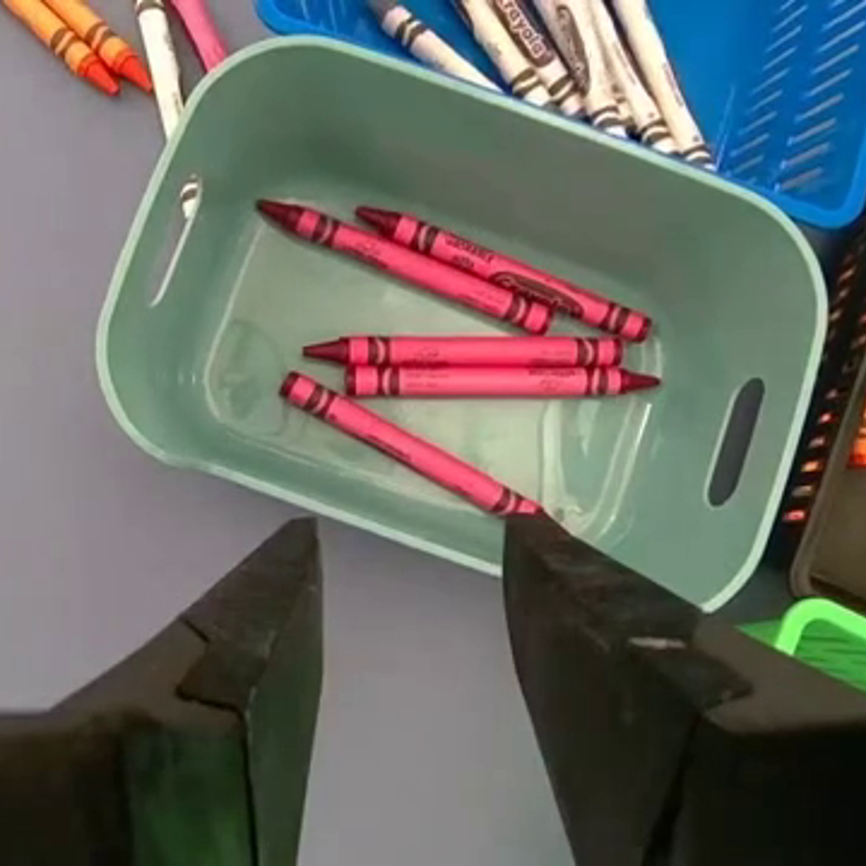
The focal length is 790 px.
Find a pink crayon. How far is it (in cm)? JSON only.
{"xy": [439, 277], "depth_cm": 22.6}
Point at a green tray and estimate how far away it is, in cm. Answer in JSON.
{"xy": [325, 128], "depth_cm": 20.6}
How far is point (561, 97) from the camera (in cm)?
23.3
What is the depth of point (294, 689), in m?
0.081
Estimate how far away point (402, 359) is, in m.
0.223
